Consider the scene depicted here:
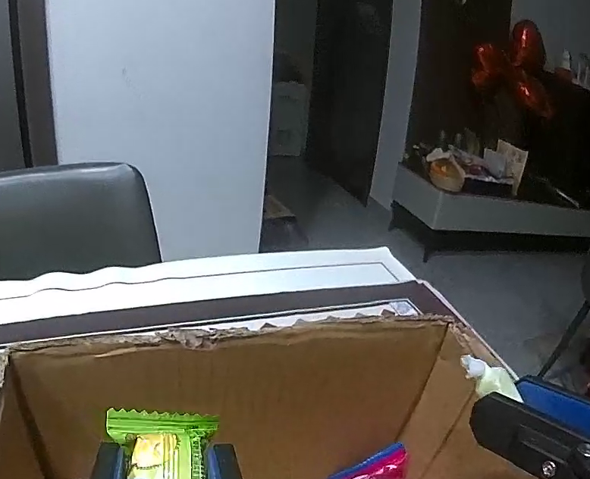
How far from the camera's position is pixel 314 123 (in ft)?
11.358

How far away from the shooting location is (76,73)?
3.420ft

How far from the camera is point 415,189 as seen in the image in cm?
234.9

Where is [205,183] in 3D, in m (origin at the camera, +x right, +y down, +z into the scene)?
(-0.252, -0.163, 1.329)

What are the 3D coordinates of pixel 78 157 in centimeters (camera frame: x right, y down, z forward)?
(-55.6, -23.9, 113.8)

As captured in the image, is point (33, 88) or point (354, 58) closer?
point (33, 88)

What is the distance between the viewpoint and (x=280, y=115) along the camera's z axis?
3.424 m

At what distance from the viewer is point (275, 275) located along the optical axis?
0.556 meters

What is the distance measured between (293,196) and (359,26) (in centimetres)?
120.7

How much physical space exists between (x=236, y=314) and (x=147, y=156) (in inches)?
34.43

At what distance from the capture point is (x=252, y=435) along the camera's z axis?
0.773 ft

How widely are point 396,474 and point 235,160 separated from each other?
45.53 inches

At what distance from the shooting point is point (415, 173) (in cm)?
235.1

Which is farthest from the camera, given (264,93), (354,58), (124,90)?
(354,58)

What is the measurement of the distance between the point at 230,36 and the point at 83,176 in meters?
0.800

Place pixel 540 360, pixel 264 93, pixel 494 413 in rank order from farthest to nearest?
pixel 540 360 → pixel 264 93 → pixel 494 413

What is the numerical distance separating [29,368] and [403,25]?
2.593 m

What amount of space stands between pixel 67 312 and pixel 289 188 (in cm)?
260.6

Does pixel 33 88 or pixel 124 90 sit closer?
pixel 33 88

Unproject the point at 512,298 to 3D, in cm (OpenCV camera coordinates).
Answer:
(112.6, 23.3, 219.9)

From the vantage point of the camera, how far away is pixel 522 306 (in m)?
2.146

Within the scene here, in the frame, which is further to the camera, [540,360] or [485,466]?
[540,360]

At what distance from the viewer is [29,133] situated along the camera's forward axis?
3.475 feet
